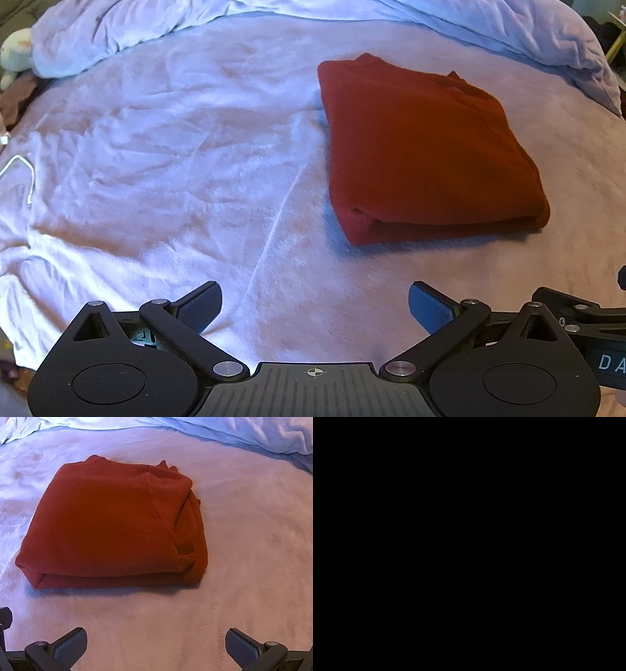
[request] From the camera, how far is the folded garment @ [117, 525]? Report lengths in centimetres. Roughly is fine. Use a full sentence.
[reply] Measured from the camera, the folded garment @ [117, 525] is 25 cm away.
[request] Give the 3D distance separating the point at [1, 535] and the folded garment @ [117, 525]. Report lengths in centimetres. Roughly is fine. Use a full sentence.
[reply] As the crow flies, the point at [1, 535] to the folded garment @ [117, 525] is 24 cm.
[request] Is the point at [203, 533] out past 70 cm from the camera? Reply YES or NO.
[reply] NO
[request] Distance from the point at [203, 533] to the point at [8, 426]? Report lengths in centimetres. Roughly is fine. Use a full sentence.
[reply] Going straight from the point at [8, 426] to the point at [203, 533] covers 79 cm.
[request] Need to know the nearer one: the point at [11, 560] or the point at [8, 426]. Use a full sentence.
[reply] Comparing the point at [11, 560] and the point at [8, 426], the smaller distance from the camera belongs to the point at [11, 560].
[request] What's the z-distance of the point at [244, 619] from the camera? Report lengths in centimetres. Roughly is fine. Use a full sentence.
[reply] The point at [244, 619] appears at a camera distance of 23 cm.
